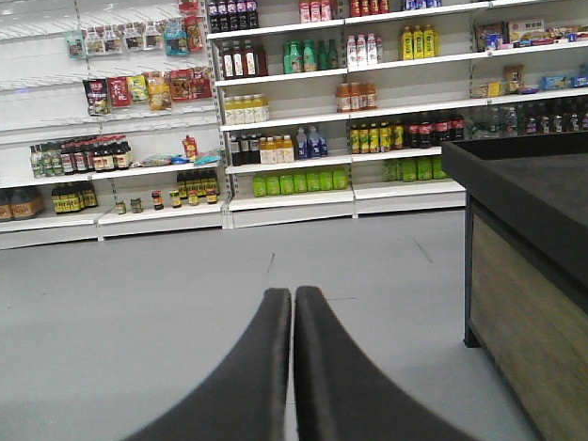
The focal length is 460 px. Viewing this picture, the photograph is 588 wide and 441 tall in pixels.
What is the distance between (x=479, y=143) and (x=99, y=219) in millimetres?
2654

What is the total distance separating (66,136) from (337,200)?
2.059 metres

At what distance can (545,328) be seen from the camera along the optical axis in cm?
106.4

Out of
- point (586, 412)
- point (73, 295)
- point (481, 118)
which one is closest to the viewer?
point (586, 412)

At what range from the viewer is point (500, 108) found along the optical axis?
3.124m

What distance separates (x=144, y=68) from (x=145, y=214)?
1048 mm

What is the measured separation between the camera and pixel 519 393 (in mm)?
1248

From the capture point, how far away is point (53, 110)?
337.7 cm

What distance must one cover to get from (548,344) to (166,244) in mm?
2422

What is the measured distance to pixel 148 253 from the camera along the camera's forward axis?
2910 millimetres

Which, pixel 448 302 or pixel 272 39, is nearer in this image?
pixel 448 302

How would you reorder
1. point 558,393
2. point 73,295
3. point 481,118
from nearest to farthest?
point 558,393 → point 73,295 → point 481,118

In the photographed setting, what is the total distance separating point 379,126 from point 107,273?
1.955m

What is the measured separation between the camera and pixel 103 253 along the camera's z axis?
299.1 cm

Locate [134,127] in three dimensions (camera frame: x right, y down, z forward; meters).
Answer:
(-1.176, -0.685, 3.399)

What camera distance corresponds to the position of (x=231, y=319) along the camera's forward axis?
2023 millimetres

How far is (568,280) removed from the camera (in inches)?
36.48

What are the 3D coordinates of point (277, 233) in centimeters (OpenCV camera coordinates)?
(-11.2, 8.7, 301.9)

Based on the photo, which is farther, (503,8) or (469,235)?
(503,8)

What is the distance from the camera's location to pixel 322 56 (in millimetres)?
3154

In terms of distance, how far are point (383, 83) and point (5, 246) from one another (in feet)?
9.496

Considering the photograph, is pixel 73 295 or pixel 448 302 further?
pixel 73 295

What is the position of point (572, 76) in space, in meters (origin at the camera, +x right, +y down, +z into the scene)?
(1.901, -0.986, 3.186)
